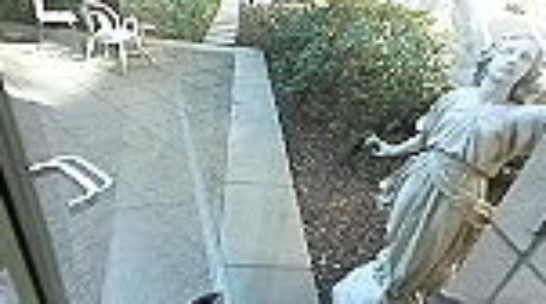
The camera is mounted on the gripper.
Of the spot at pixel [229, 211] and the spot at pixel [504, 63], the one farther from the camera is the spot at pixel [229, 211].
Looking at the spot at pixel [457, 233] and the spot at pixel [544, 88], the one further back is the spot at pixel [457, 233].
The spot at pixel [157, 280] sits 1.35 m from the camera.
